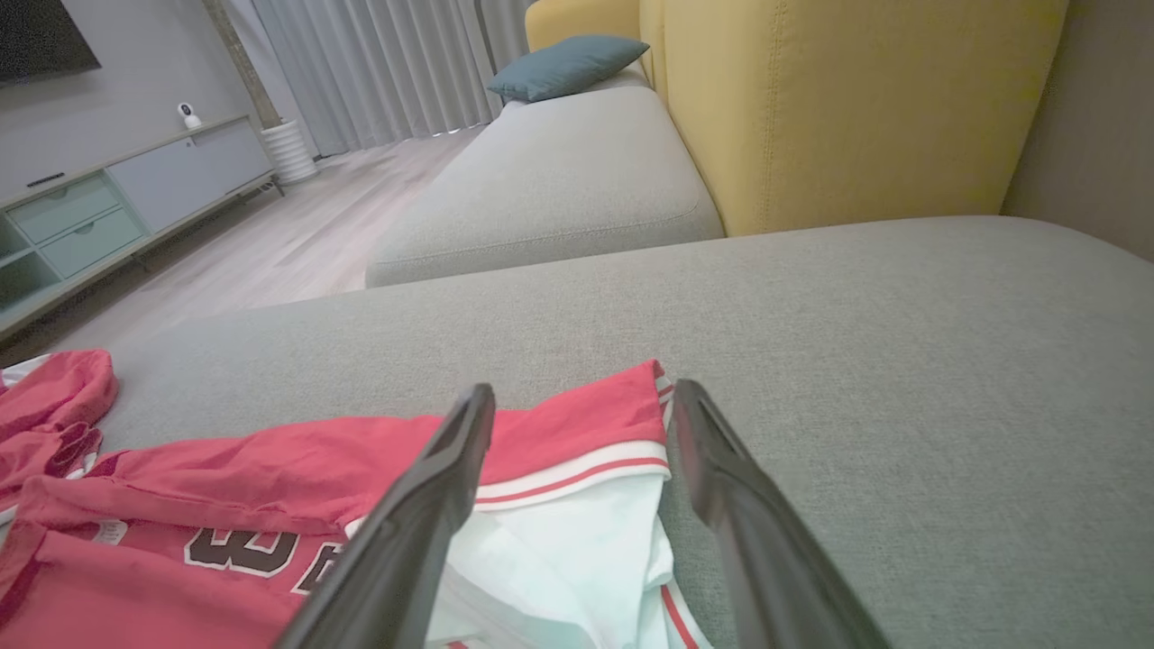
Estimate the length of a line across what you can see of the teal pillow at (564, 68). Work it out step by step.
Actual size ≈ 52.2 cm
Edge pixels: (499, 94), (636, 40)
Apparent size = √((636 - 499)² + (94 - 40)²) = 147 px
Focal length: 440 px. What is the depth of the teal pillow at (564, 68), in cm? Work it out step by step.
Depth = focal length × actual size / apparent size = 440 × 52.2 / 147 = 156.2 cm
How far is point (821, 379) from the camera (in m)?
0.262
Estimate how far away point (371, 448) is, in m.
0.249
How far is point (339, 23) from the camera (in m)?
3.152
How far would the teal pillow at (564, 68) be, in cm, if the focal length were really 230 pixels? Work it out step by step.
Depth = focal length × actual size / apparent size = 230 × 52.2 / 147 = 81.7 cm
